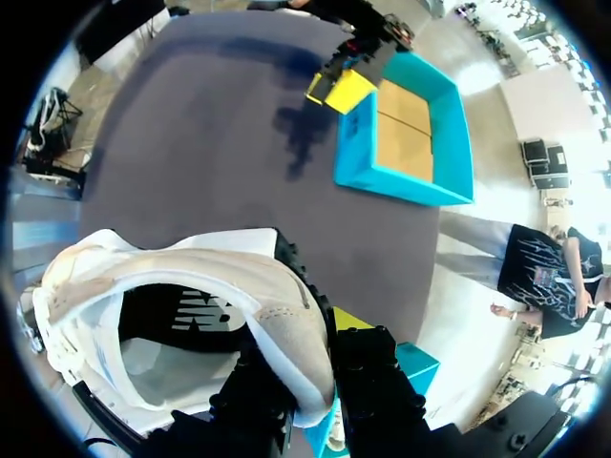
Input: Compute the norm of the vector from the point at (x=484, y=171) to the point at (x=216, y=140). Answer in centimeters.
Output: ~284.4 cm
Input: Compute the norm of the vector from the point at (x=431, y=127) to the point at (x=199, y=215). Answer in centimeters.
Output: ~65.1 cm
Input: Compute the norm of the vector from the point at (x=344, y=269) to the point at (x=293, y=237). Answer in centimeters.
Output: ~12.9 cm
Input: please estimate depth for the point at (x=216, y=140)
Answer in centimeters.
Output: ~32.8 cm
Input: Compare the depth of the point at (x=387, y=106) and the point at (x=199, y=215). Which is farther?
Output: The point at (x=387, y=106)
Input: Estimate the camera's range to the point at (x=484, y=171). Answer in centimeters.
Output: ~183.6 cm
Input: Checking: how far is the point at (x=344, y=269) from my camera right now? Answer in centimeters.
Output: ~42.1 cm
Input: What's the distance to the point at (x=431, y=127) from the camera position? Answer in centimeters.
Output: ~47.4 cm
